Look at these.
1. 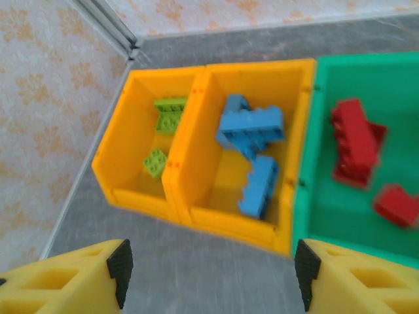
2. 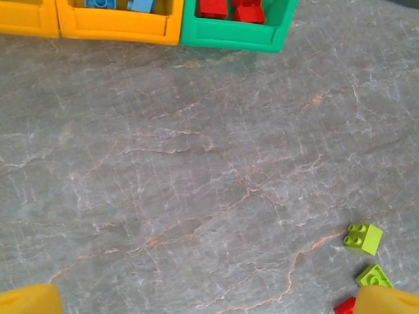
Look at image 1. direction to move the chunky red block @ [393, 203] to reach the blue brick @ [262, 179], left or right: left
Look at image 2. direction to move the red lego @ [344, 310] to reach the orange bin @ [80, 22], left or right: left
